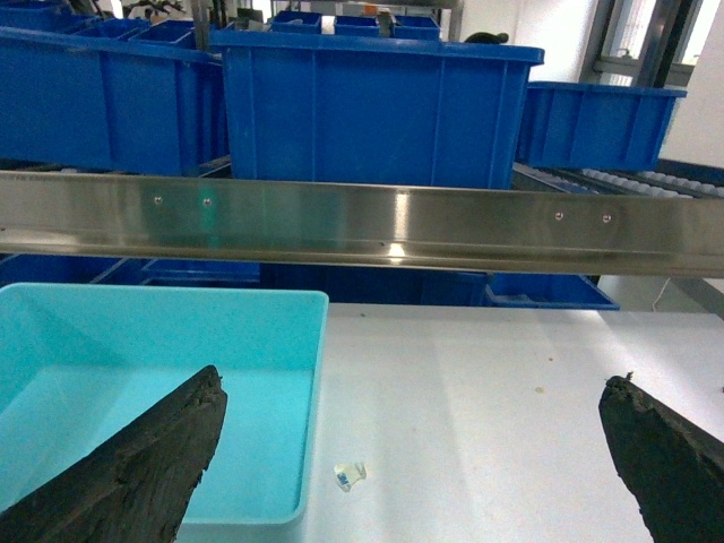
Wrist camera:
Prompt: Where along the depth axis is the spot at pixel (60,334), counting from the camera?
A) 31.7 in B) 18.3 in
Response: B

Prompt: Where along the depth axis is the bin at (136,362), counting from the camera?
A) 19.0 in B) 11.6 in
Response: A

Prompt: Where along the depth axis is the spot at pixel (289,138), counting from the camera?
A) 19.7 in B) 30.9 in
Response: A

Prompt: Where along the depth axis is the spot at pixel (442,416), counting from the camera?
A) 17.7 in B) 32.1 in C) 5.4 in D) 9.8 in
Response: A

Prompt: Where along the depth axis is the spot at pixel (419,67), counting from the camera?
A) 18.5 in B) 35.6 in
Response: A

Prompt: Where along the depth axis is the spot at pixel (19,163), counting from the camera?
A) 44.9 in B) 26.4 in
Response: B

